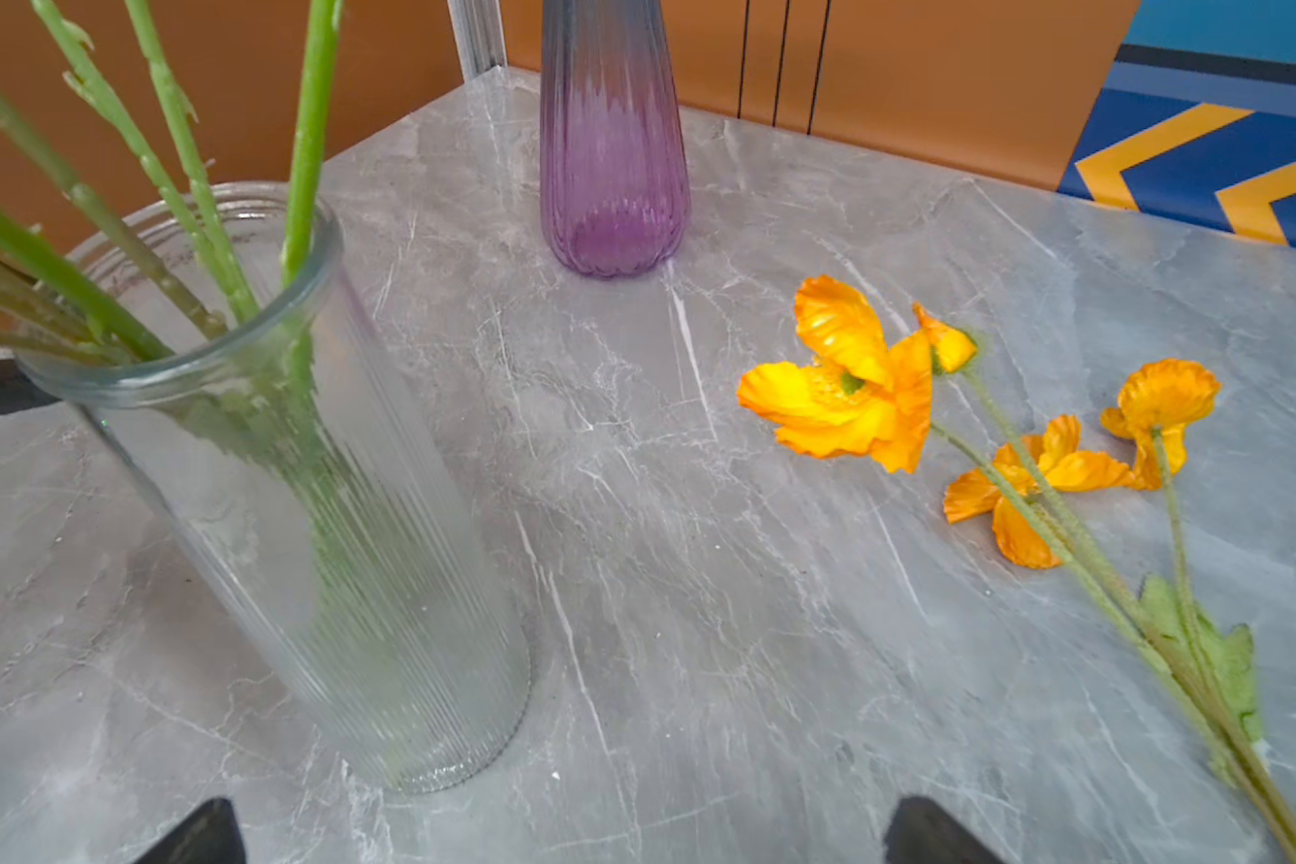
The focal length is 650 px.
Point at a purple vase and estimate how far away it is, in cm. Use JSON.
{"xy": [616, 178], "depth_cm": 41.9}
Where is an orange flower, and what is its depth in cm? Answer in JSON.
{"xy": [1171, 393], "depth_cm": 28.9}
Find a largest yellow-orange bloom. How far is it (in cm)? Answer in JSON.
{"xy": [848, 405], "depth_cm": 19.8}
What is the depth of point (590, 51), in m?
0.38
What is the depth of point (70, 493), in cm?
39.0
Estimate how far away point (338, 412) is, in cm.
15.0
